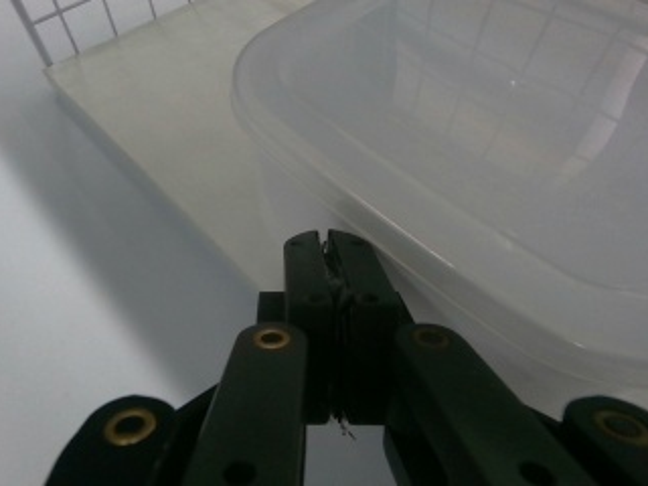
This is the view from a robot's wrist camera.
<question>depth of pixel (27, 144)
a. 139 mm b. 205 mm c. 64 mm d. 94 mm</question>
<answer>b</answer>
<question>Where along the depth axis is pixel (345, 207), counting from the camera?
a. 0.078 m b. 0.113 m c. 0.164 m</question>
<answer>b</answer>
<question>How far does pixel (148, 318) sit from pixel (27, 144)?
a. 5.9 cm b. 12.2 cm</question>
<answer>b</answer>
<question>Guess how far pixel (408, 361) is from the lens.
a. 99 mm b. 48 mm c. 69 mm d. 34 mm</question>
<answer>c</answer>
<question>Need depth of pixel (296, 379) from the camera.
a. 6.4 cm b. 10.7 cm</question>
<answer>a</answer>
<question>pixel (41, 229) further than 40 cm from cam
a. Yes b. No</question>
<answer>b</answer>
